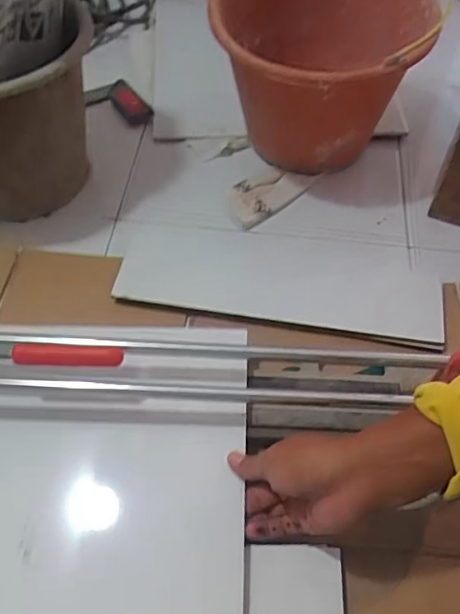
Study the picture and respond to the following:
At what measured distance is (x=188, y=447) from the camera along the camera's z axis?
1.749ft

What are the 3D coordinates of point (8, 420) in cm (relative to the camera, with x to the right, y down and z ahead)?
(-22.0, 11.5, 55.1)

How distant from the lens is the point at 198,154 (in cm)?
86.4

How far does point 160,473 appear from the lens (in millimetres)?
519

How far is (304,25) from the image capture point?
0.869 m

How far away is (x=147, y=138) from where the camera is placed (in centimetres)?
88.8

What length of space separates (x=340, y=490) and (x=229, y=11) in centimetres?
65.0

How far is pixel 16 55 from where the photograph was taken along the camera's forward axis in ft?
2.263

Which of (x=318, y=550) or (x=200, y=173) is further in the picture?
(x=200, y=173)

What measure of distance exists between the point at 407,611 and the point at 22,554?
1.150 feet

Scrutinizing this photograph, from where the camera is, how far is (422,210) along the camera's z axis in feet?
2.630

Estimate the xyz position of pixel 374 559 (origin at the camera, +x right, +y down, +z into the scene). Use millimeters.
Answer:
(137, 239, 493)

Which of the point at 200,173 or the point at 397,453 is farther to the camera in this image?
the point at 200,173

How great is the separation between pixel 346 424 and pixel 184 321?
235 mm

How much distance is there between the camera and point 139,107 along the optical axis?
96.0 cm

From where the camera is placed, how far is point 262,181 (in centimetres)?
82.2

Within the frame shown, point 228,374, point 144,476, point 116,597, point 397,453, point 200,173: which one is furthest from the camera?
point 200,173

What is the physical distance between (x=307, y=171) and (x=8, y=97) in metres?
0.414

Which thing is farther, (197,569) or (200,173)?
(200,173)

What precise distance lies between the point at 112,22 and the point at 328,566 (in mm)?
971

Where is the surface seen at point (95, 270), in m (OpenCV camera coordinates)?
(-0.171, -0.044, 0.723)

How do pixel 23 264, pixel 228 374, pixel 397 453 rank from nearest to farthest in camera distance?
pixel 397 453 < pixel 228 374 < pixel 23 264

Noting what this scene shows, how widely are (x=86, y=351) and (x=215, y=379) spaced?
0.134 m
